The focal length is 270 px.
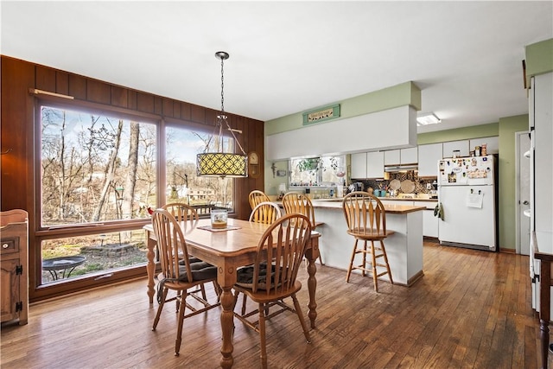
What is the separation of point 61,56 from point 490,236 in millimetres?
6401

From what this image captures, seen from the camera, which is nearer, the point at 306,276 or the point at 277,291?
the point at 277,291

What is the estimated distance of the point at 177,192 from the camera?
3.85 meters

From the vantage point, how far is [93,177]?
10.4 ft

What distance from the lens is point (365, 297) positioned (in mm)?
2699

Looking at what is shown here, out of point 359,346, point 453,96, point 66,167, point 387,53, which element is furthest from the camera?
point 453,96

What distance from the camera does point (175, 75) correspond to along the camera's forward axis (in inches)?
118

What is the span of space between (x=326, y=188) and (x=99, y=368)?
4846 mm

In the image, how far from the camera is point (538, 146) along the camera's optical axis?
228 centimetres

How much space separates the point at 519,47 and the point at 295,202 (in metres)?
2.66

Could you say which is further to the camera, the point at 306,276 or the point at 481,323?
the point at 306,276

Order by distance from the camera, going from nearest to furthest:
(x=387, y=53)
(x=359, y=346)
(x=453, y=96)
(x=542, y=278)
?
(x=542, y=278), (x=359, y=346), (x=387, y=53), (x=453, y=96)

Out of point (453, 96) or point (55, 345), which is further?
point (453, 96)

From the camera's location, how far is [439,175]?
5.06 m

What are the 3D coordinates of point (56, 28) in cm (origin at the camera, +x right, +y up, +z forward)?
(-174, 123, 211)

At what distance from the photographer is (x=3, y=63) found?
2.55 m

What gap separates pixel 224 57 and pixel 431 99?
294 cm

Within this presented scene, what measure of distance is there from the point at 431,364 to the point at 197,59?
3.10 m

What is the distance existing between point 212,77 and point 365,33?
5.56 ft

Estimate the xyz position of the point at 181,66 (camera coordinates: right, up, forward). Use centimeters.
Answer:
(-99, 123, 276)

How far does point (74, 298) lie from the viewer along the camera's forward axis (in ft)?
9.05

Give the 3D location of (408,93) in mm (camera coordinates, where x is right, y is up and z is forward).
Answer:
(1568, 1079, 3158)

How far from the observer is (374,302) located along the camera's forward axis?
2.58 metres
